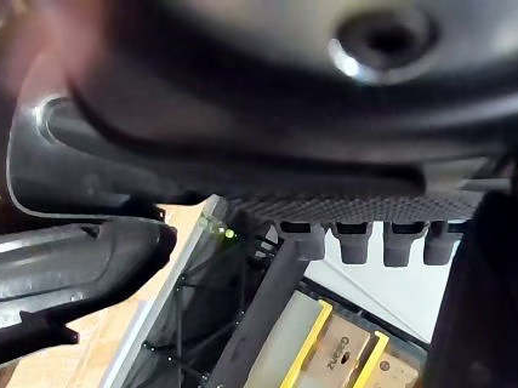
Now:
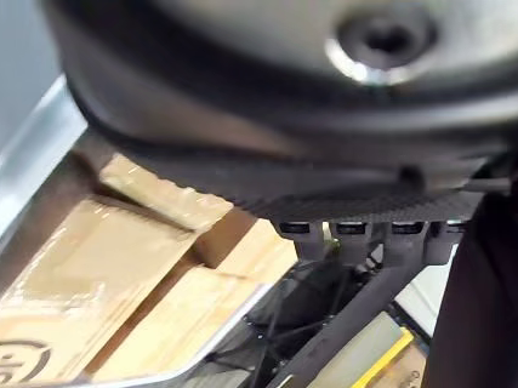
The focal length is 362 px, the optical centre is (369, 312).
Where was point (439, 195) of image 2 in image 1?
on the gripper
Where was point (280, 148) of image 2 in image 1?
on the gripper
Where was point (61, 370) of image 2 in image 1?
out of view
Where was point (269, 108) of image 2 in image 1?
on the gripper
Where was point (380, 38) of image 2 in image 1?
on the gripper
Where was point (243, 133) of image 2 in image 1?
on the gripper
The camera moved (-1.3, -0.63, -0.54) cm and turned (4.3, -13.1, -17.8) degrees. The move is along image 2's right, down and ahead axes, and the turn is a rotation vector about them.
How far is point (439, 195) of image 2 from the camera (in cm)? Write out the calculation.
Match in image 1: it moves with the camera, so can't triangulate
Depth ≈ 6.1 cm
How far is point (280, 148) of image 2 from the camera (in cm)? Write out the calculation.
Match in image 1: it moves with the camera, so can't triangulate
Depth ≈ 5.0 cm
